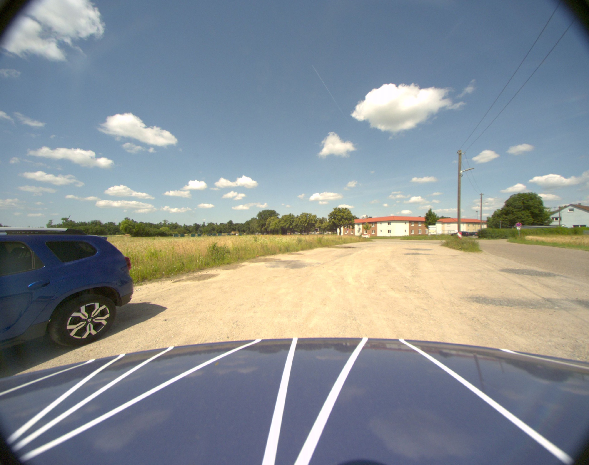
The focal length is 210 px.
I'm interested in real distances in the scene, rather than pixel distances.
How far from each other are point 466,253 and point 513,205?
93.2 meters

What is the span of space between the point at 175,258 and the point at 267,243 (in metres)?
9.20

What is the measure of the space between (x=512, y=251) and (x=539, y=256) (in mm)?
2941

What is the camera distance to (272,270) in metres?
9.47

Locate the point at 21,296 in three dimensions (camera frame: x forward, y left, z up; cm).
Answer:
(244, 323, -72)

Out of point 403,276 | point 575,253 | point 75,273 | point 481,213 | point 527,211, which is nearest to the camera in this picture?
point 75,273

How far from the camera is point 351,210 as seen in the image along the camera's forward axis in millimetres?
65803

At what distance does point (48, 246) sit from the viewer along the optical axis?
2.84m

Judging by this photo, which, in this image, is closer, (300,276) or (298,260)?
(300,276)

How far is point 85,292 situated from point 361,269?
866 cm

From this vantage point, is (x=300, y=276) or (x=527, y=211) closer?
(x=300, y=276)

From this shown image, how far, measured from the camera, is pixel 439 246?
20337 mm

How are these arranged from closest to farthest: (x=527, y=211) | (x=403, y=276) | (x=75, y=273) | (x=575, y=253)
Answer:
1. (x=75, y=273)
2. (x=403, y=276)
3. (x=575, y=253)
4. (x=527, y=211)

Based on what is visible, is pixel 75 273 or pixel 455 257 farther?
pixel 455 257

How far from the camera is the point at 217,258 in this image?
11086 millimetres

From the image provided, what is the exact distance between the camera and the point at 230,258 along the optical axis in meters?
12.0

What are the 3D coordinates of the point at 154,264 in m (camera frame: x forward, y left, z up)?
(8.10, 5.51, -1.15)

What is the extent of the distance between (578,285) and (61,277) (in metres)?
11.5

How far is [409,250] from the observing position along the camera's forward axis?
1701 cm

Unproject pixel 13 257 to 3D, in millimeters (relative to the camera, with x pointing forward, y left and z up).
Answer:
(2485, 3390, -274)

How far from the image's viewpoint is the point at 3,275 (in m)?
3.09

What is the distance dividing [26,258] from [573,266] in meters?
15.4

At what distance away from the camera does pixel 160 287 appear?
690cm
